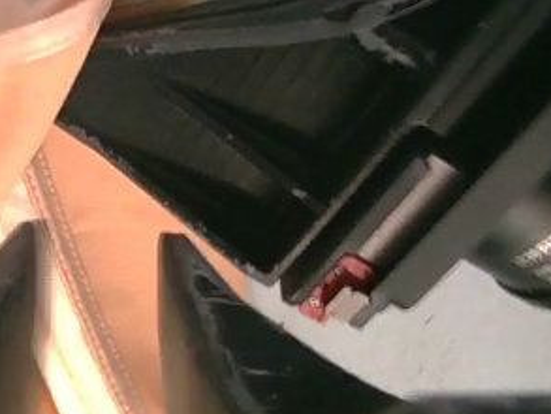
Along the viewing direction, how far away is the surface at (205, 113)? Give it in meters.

Approximately 0.187 m.

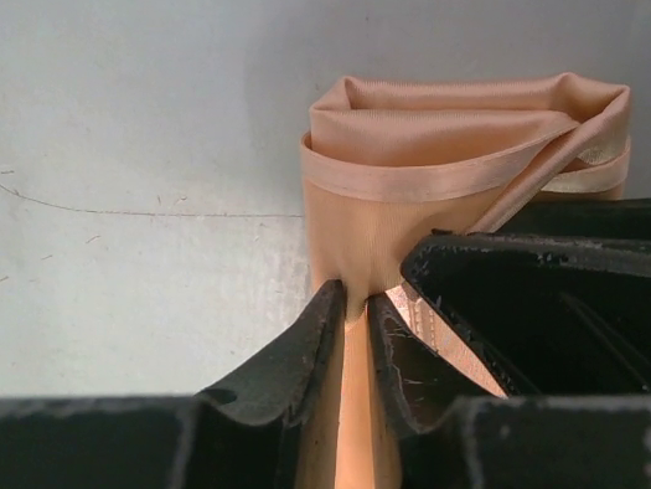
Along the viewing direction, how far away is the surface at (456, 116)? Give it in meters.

Approximately 0.128 m.

